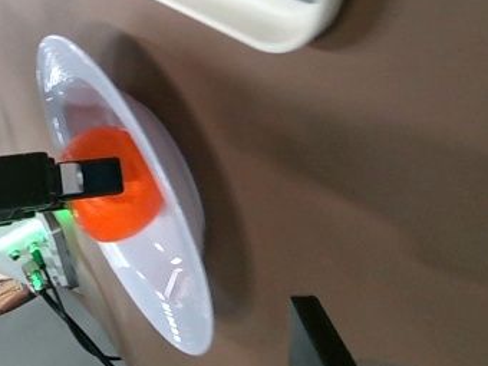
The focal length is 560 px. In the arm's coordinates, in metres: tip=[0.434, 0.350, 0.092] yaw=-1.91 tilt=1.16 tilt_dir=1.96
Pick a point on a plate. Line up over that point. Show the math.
Plate: pixel (157, 266)
Spot straight below the gripper: (352, 178)
Error right in the image ≈ -0.103 m
Error up in the image ≈ -0.195 m
Image right, in the arm's axes = (cos(yaw), sin(yaw)) = (cos(-1.91), sin(-1.91)) = (-0.333, -0.943)
Image up, in the arm's axes = (-sin(yaw), cos(yaw)) = (0.943, -0.333)
Move = error right · image right + error up · image up = -0.103 · (-0.333, -0.943) + (-0.195) · (0.943, -0.333) = (-0.150, 0.162) m
New position = tip + move = (0.434, 0.350) + (-0.150, 0.162) = (0.284, 0.512) m
Length of the move = √((-0.150)² + 0.162²) = 0.221 m
Lined up before the move (within 0.02 m)? 0.221 ≥ 0.02, so no
